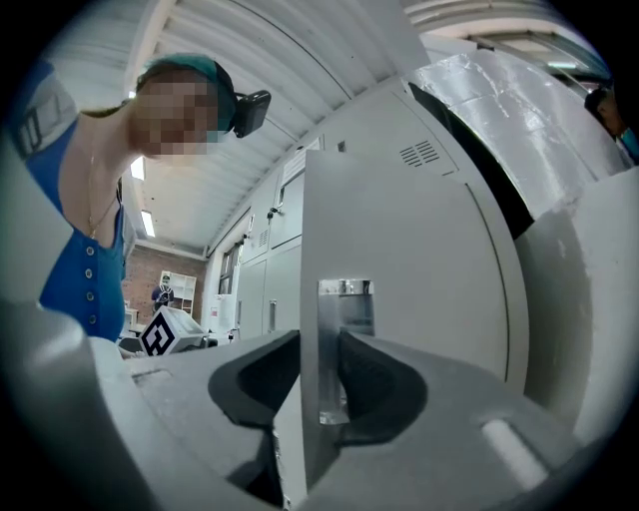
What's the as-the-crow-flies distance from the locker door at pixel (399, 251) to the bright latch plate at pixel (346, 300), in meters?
Best guess: 0.06 meters.
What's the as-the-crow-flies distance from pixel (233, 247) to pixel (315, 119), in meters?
Best guess: 3.49 meters.
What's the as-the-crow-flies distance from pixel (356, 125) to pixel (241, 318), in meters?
Best guess: 0.87 meters.
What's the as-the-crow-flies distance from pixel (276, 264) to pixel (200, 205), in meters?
Best guess: 3.09 meters.
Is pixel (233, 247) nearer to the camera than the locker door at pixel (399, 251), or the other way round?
The locker door at pixel (399, 251) is closest.
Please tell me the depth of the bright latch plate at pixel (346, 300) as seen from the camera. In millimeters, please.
Approximately 114 millimeters.
